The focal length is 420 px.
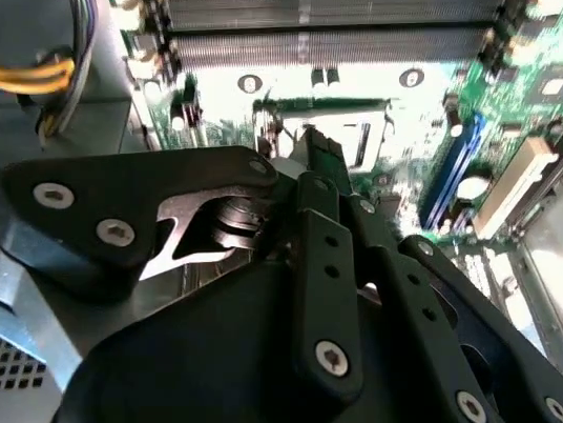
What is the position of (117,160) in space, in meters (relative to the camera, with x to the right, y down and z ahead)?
(-0.037, -0.011, 0.093)

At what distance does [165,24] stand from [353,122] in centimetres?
9.7

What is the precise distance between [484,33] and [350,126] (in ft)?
0.232

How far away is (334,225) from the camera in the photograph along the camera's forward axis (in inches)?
4.02

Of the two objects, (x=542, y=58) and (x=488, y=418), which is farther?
(x=542, y=58)

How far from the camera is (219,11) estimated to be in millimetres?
152

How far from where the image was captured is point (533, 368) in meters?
0.091

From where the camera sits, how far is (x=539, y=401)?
0.083 meters

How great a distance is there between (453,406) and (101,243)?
0.064 metres

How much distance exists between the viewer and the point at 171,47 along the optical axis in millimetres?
162

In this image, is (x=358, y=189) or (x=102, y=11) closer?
(x=102, y=11)

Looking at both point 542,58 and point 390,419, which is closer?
point 390,419

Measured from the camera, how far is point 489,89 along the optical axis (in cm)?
19.8

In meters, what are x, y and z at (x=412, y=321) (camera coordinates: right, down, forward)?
(0.026, 0.022, 0.082)

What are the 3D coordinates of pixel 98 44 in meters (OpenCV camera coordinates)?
(-0.078, -0.071, 0.176)

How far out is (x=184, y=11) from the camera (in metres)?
0.152

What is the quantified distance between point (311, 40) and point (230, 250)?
0.322 ft

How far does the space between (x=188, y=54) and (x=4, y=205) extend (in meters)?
0.114

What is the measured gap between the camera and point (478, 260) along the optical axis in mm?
318

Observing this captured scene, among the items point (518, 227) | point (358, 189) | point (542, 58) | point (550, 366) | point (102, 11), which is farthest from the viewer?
point (518, 227)

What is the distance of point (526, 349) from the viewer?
97 mm

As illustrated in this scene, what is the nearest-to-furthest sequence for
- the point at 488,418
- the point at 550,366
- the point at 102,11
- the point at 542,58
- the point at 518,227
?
the point at 488,418 → the point at 550,366 → the point at 102,11 → the point at 542,58 → the point at 518,227

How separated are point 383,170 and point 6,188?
8.09 inches
